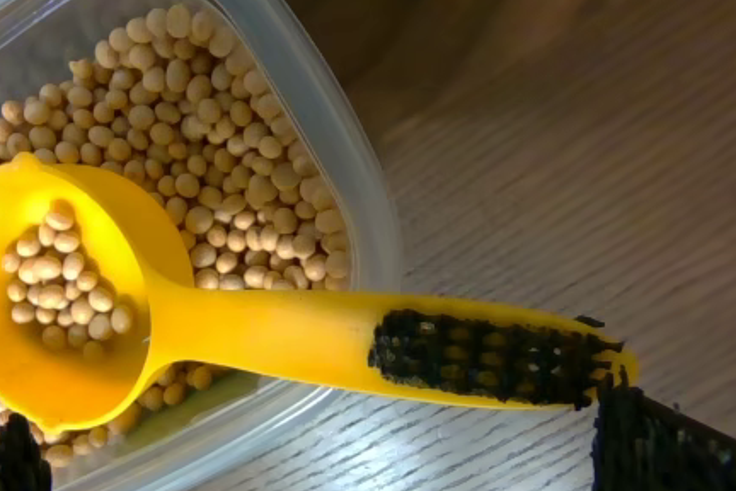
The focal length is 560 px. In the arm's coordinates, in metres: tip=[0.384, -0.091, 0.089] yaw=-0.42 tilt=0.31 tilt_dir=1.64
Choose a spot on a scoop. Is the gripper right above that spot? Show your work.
Scoop: pixel (270, 338)
Where the gripper would land: (320, 391)
Gap right in the picture: about -0.011 m
Gap up in the picture: about 0.014 m
Picture right, in the arm's axes = (cos(yaw), sin(yaw)) = (cos(-0.42), sin(-0.42)) = (0.913, -0.408)
Picture up, in the arm's axes = (-sin(yaw), cos(yaw)) = (0.408, 0.913)
Move = gap right * picture right + gap up * picture up = -0.011 * (0.913, -0.408) + 0.014 * (0.408, 0.913) = (-0.004, 0.017) m
Target = tip + move = (0.384, -0.091) + (-0.004, 0.017) = (0.380, -0.074) m
Distance to move = sqrt((-0.004)^2 + 0.017^2) = 0.017 m
Lined up (within 0.02 m)? 0.017 < 0.02, so yes
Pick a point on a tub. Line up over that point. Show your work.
Tub: pixel (346, 157)
Where the gripper would land: (320, 391)
Gap right in the picture: about 0.005 m
Gap up in the picture: about 0.052 m
Picture right, in the arm's axes = (cos(yaw), sin(yaw)) = (cos(-0.42), sin(-0.42)) = (0.913, -0.408)
Picture up, in the arm's axes = (-sin(yaw), cos(yaw)) = (0.408, 0.913)
Move = gap right * picture right + gap up * picture up = 0.005 * (0.913, -0.408) + 0.052 * (0.408, 0.913) = (0.026, 0.045) m
Target = tip + move = (0.384, -0.091) + (0.026, 0.045) = (0.410, -0.046) m
Distance to move = sqrt(0.026^2 + 0.045^2) = 0.052 m
Lined up to begin with (within 0.02 m)? 0.052 >= 0.02, so no
